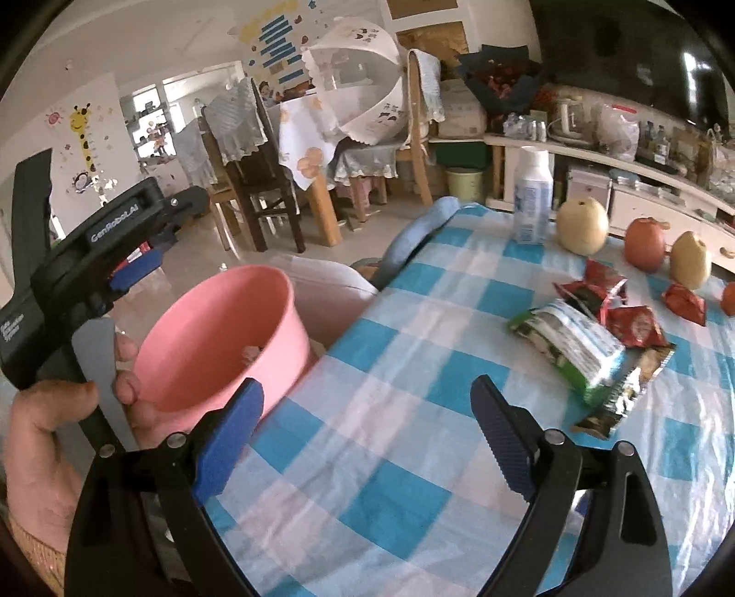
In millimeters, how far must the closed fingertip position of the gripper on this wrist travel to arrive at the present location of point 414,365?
115

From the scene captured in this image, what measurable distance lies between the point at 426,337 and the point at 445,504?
15.2 centimetres

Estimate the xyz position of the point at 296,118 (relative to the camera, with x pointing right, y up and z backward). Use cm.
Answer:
(-31.9, 80.2, -100.3)

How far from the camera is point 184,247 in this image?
7.449 feet

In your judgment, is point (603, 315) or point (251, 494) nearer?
point (251, 494)

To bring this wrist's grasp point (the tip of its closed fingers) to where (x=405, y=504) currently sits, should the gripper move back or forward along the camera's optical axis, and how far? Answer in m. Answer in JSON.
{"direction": "forward", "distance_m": 0.020}

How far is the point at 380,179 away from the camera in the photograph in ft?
5.543

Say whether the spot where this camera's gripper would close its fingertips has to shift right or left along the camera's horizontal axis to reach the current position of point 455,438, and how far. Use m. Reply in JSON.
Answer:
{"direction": "right", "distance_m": 0.060}

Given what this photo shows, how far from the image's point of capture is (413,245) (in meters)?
0.388

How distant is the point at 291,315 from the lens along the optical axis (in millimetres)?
246

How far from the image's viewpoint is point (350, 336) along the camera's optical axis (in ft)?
0.915

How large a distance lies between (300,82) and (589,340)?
2405 mm

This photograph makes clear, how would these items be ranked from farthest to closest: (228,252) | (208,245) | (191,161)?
(208,245)
(228,252)
(191,161)

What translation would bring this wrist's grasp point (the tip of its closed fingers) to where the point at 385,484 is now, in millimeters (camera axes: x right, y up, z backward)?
(9, -85, -35)

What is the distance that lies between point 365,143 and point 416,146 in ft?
0.783

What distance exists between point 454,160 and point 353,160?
52.8cm

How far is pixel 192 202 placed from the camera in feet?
0.461

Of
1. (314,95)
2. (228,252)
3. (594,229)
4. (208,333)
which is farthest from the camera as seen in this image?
(228,252)

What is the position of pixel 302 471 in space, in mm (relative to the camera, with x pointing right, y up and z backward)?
(-50, -124, -179)

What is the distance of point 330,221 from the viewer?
4.482 ft

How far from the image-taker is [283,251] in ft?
4.971

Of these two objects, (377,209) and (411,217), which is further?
(377,209)

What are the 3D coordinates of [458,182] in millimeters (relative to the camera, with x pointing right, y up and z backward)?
(465, 637, -1338)

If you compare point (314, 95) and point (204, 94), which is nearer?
point (314, 95)

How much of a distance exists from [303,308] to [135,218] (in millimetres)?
292

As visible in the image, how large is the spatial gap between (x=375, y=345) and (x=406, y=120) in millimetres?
1233

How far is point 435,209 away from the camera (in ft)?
1.431
